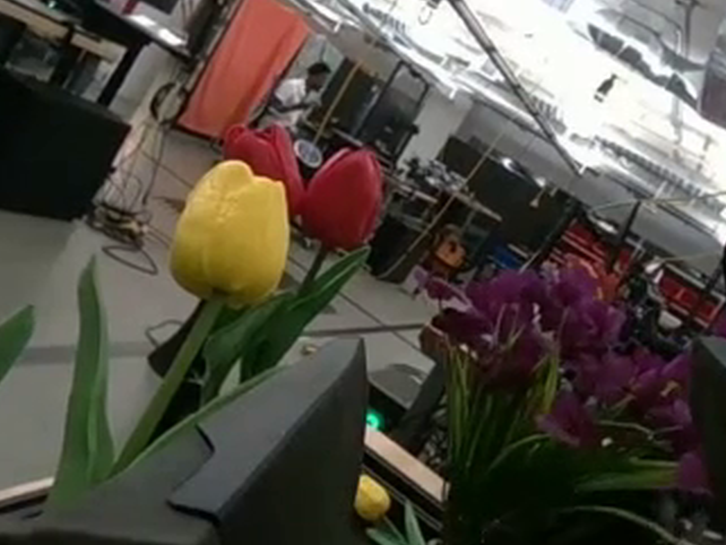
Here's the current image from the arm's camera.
Along the depth axis, the spot at [645, 229] lies beyond the spot at [672, 399] by 4.68 metres.
The spot at [84, 225] is at a depth of 3.92 metres.
The distance from the camera to the spot at [688, 109] comes out to 4.95 metres.
The spot at [442, 41] is at a depth of 5.44 metres.
